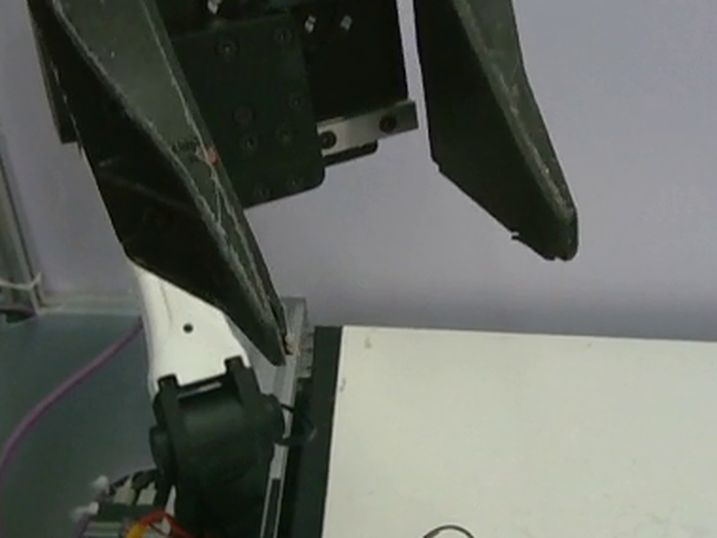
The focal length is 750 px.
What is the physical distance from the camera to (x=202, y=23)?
0.190 m

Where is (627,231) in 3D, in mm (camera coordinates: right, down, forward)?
(283, -40, 762)

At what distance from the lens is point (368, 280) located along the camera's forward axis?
80.4 centimetres

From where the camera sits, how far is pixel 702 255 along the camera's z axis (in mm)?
774

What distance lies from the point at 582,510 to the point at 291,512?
0.232m

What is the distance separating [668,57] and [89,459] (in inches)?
24.22

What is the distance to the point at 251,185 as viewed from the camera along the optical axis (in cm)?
20.5

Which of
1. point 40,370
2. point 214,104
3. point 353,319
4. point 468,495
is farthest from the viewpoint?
point 353,319

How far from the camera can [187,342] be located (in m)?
0.506

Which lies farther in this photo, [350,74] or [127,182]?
[350,74]

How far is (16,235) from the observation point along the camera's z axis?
0.742 m

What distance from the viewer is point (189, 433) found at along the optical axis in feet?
1.585

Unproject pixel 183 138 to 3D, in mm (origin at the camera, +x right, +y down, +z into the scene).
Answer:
(-34, -25, 149)

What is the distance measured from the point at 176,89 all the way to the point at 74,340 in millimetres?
647

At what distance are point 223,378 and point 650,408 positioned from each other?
400 millimetres

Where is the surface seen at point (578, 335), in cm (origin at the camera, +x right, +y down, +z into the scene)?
(25.2, 7.6, 83.2)

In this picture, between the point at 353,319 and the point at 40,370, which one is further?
the point at 353,319

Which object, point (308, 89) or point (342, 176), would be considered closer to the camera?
point (308, 89)

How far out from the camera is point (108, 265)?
2.562 ft

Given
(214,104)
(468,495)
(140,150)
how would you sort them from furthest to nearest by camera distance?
(468,495)
(214,104)
(140,150)

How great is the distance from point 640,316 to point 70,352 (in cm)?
59.9

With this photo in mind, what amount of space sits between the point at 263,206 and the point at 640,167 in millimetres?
377

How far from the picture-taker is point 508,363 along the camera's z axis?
0.723 metres
